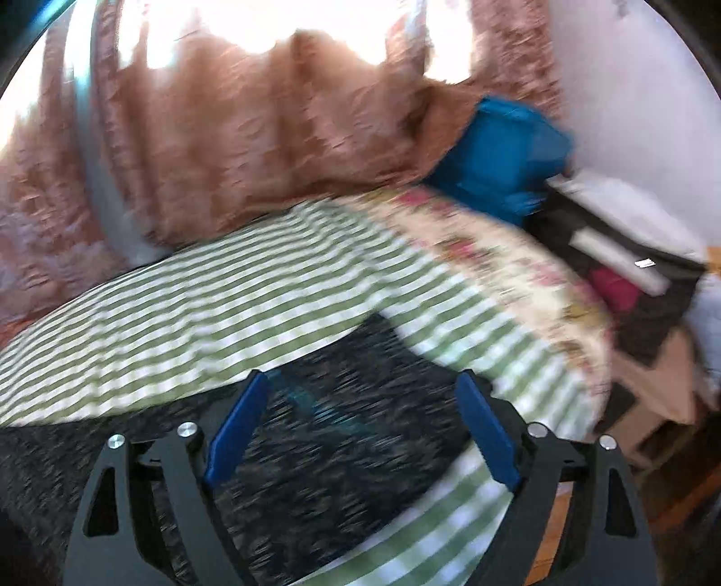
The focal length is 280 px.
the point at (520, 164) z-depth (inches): 18.2
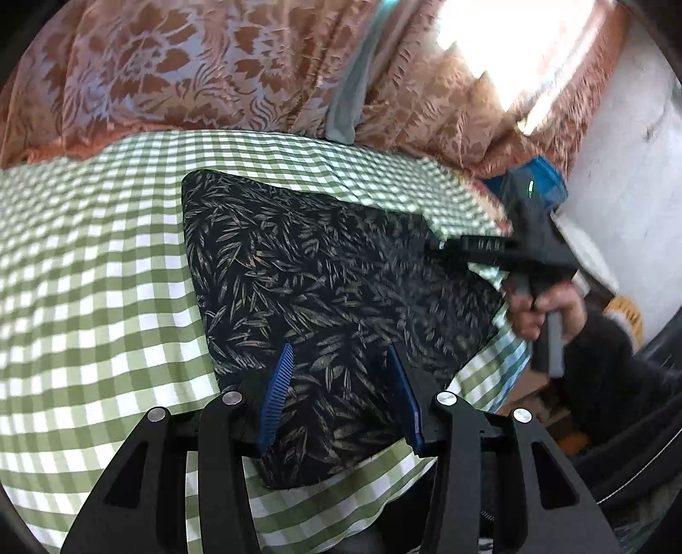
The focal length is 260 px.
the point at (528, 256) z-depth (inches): 7.6
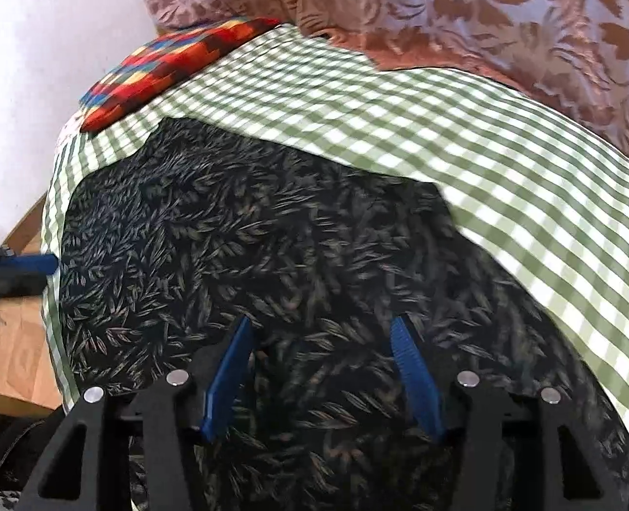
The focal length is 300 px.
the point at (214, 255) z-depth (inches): 6.9
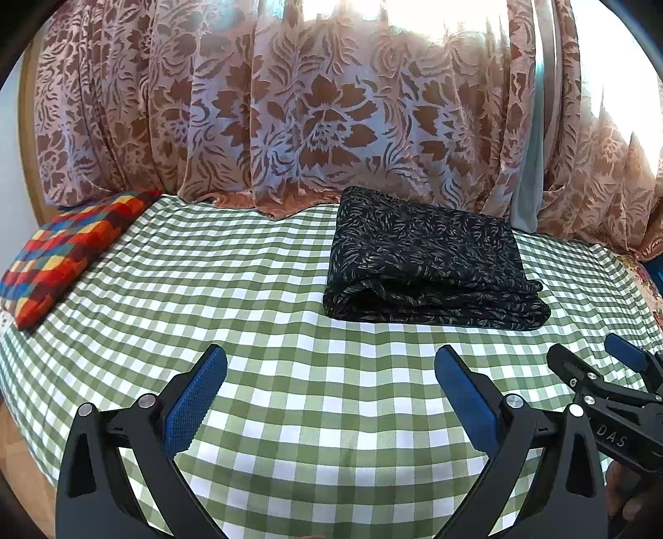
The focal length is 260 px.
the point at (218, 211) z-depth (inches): 17.7
